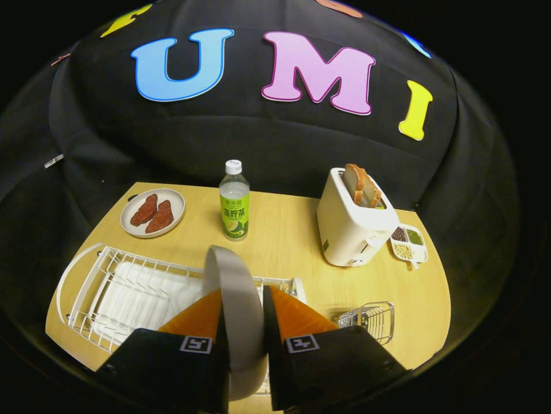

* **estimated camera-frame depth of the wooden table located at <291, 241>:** 17.6 inches.
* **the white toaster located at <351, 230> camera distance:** 12.8 inches.
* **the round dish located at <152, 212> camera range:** 16.4 inches.
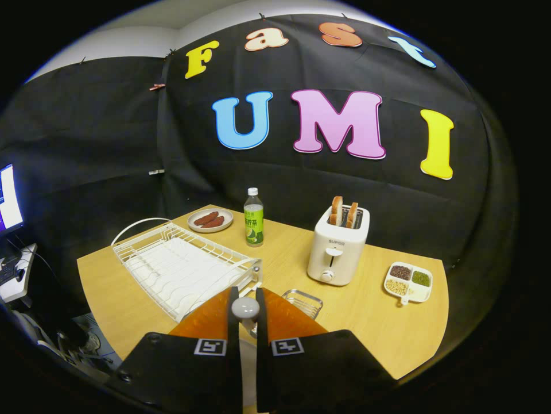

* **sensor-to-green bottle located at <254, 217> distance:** 21.8 inches.
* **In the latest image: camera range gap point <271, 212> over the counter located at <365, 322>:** 21.3 inches.
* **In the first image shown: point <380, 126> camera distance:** 20.0 inches.
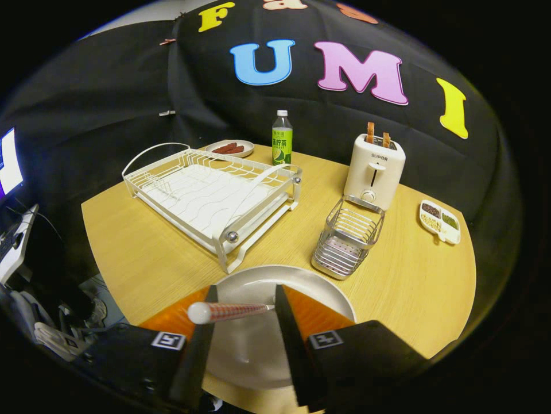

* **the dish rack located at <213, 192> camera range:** 16.9 inches.
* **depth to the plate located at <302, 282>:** 9.0 inches.
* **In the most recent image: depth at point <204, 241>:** 10.8 inches.
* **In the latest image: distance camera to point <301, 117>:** 26.5 inches.
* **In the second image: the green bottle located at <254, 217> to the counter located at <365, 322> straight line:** 17.5 inches.
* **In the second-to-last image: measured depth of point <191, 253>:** 20.4 inches.
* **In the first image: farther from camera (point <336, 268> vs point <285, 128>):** Point <285, 128>.
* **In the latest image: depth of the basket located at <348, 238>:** 8.3 inches.
